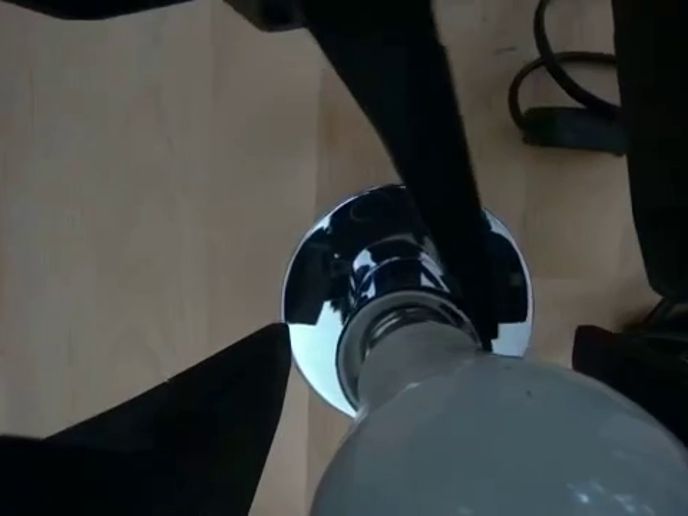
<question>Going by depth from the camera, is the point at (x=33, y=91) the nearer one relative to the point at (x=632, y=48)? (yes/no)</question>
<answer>no</answer>
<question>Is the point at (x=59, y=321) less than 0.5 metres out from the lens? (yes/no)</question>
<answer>yes</answer>
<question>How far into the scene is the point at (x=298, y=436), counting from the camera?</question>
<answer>about 0.20 metres</answer>
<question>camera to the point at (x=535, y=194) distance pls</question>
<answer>about 0.18 metres</answer>
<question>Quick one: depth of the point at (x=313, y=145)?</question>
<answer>about 0.19 metres</answer>
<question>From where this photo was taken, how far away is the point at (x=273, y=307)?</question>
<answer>about 0.20 metres</answer>
